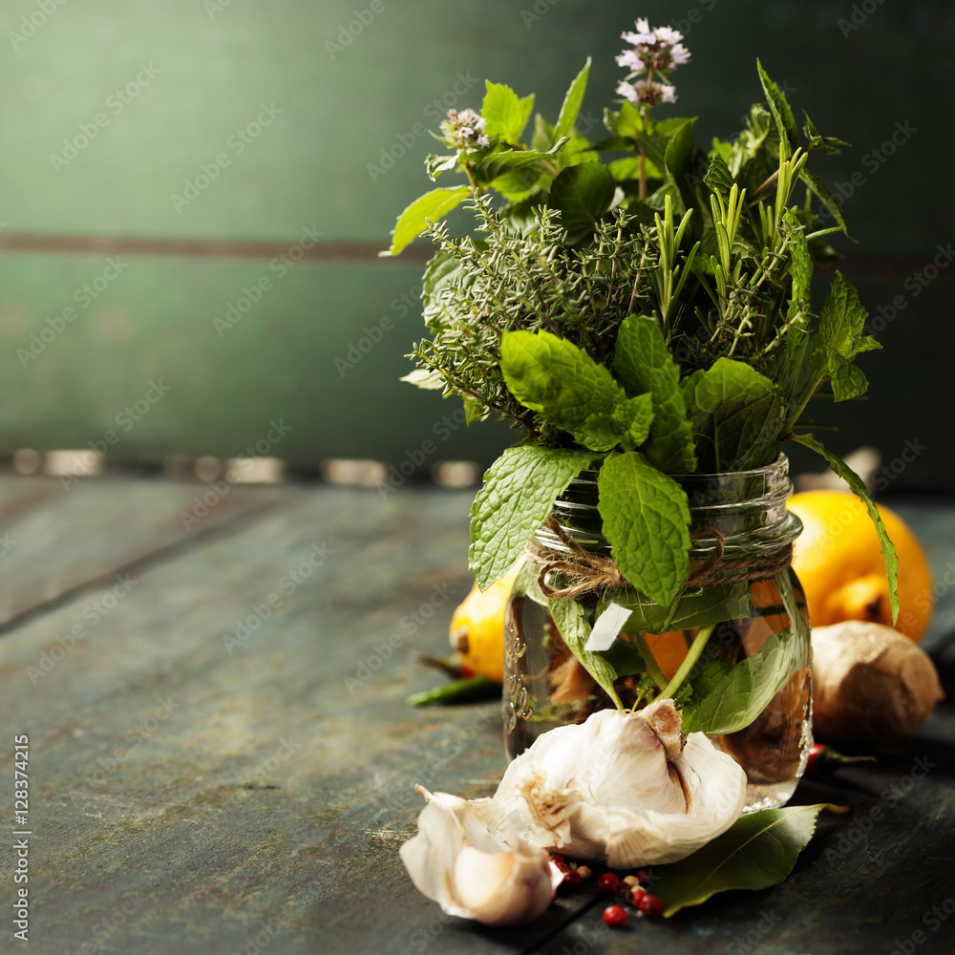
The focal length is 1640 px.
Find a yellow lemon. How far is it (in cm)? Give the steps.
Location: (859, 563)
Endpoints: (790, 498), (925, 628)
Apparent size = √((925 - 790)² + (628 - 498)²) = 187 px
Physical size ≈ 5.7 cm
Distance = focal length · physical size / apparent size = 1640 · 5.7 / 187 = 50.0 cm
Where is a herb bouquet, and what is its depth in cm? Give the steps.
Location: (641, 398)
Endpoints: (624, 37), (755, 799)
Apparent size = √((755 - 624)² + (799 - 37)²) = 773 px
Physical size ≈ 18.9 cm
Distance = focal length · physical size / apparent size = 1640 · 18.9 / 773 = 40.1 cm
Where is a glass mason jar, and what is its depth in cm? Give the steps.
Location: (695, 610)
Endpoints: (506, 639), (807, 622)
Apparent size = √((807 - 506)² + (639 - 622)²) = 301 px
Physical size ≈ 7.5 cm
Distance = focal length · physical size / apparent size = 1640 · 7.5 / 301 = 40.9 cm
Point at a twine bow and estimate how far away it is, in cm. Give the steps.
Location: (609, 576)
Endpoints: (529, 559), (791, 562)
Apparent size = √((791 - 529)² + (562 - 559)²) = 262 px
Physical size ≈ 6.5 cm
Distance = focal length · physical size / apparent size = 1640 · 6.5 / 262 = 40.7 cm
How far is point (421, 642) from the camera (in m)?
0.577
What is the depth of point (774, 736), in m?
0.414
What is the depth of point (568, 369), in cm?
37.6
